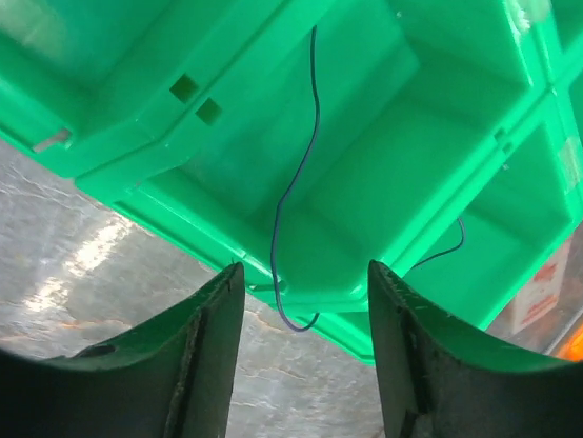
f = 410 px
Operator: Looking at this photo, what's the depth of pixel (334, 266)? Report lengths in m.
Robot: Maybe 0.207 meters.
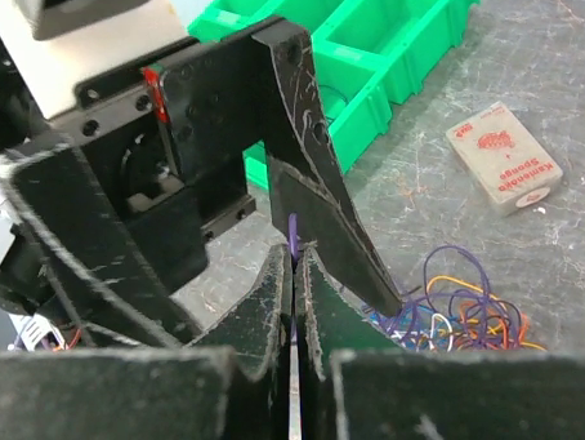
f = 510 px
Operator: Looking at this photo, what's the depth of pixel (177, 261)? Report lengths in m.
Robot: Maybe 0.211 meters.
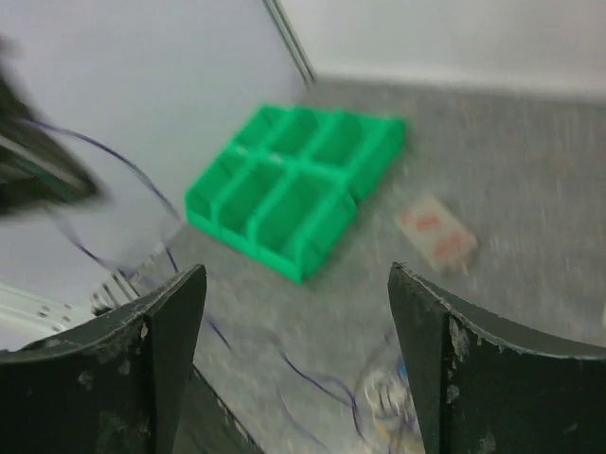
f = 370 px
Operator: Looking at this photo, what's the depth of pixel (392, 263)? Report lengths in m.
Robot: Maybe 0.555 meters.
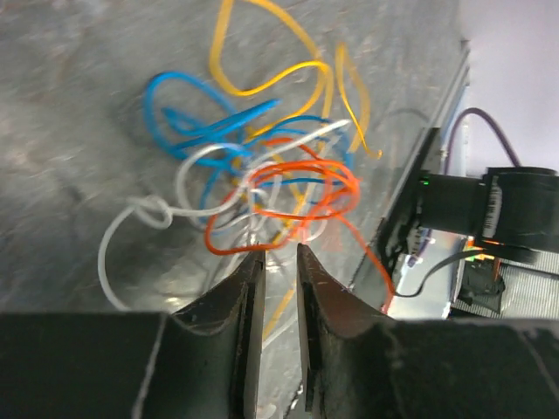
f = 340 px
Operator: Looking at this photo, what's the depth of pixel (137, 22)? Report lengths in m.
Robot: Maybe 0.109 meters.
